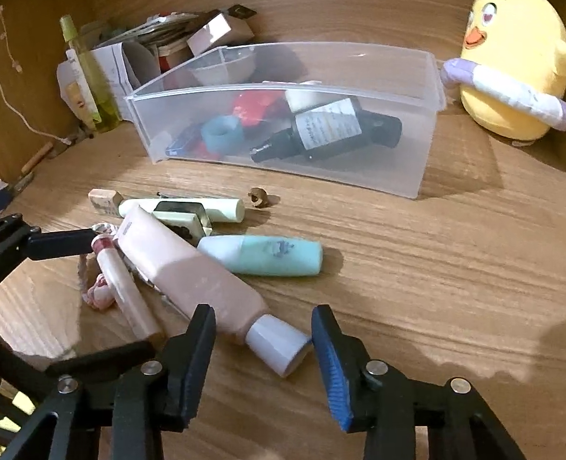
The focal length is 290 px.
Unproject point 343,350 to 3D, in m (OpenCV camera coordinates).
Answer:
(0.020, 0.039, 0.086)

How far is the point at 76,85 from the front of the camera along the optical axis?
0.33 m

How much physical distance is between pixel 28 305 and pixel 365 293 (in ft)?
0.83

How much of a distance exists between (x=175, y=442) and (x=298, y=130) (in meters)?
0.20

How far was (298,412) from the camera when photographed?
4.17 inches

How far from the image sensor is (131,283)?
0.475ft

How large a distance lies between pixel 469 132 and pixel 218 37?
333 millimetres

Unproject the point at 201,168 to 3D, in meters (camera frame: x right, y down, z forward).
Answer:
(-0.073, -0.057, 0.250)

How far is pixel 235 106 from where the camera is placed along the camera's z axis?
190mm

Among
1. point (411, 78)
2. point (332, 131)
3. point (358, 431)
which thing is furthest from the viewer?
point (411, 78)

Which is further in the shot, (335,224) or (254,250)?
(335,224)

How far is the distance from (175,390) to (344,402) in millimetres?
46

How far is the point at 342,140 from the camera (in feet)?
0.59

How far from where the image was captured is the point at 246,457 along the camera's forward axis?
9.3 centimetres

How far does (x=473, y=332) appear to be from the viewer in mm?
117

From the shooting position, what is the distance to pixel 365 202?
19.1 cm

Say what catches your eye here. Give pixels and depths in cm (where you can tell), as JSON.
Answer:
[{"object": "yellow-green bottle", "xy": [89, 73], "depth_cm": 31.6}, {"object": "clear bin", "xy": [280, 87]}, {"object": "yellow chick plush", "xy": [518, 68]}, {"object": "large pink tube", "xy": [192, 278], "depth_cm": 13.8}, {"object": "red band", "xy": [100, 294]}]

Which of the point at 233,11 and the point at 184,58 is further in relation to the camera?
the point at 184,58
